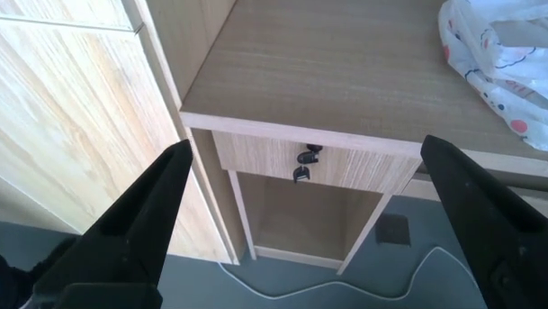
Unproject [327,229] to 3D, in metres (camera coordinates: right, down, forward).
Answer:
(0.166, 0.231, 0.906)

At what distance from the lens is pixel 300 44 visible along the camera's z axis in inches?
18.32

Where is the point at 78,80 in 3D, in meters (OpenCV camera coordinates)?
(-0.228, -0.086, 0.353)

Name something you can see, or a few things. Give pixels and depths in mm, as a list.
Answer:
- bag (507, 66): 333 mm
- drawer lock (304, 159): 400 mm

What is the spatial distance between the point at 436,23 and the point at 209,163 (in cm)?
45.0

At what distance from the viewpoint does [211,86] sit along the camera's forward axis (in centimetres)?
40.8

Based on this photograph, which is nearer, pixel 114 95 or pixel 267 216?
pixel 114 95

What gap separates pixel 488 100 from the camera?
37.1 centimetres

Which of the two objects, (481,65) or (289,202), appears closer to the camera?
(481,65)

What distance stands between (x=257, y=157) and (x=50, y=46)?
276 millimetres

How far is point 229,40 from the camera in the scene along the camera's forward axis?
0.469 metres

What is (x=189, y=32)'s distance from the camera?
0.383 metres

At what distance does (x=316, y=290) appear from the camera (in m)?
0.934

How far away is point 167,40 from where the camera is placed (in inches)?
13.05

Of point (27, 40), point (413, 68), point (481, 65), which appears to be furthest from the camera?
point (413, 68)

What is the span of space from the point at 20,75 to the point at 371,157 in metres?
0.448

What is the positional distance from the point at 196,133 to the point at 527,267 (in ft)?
1.345

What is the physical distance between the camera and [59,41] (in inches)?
12.23
